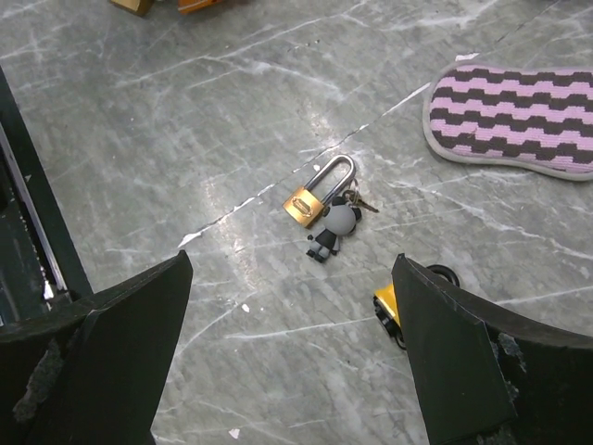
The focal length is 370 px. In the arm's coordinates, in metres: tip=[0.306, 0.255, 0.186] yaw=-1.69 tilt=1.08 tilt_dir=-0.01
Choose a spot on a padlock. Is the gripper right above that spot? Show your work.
Padlock: pixel (301, 206)
Spot straight below the gripper: (339, 278)
Error right in the image ~ -0.031 m
Error up in the image ~ 0.063 m
Image right, in the arm's axes = (cos(yaw), sin(yaw)) = (cos(-1.69), sin(-1.69)) = (-0.119, -0.993)
Image up, in the arm's axes = (-sin(yaw), cos(yaw)) = (0.993, -0.119)
Move = error right * image right + error up * image up = -0.031 * (-0.119, -0.993) + 0.063 * (0.993, -0.119) = (0.066, 0.023) m
New position = tip + move = (0.306, 0.255) + (0.066, 0.023) = (0.372, 0.278) m
Length of the move = sqrt(0.066**2 + 0.023**2) = 0.070 m
Lined up (within 0.02 m)? 0.070 >= 0.02, so no
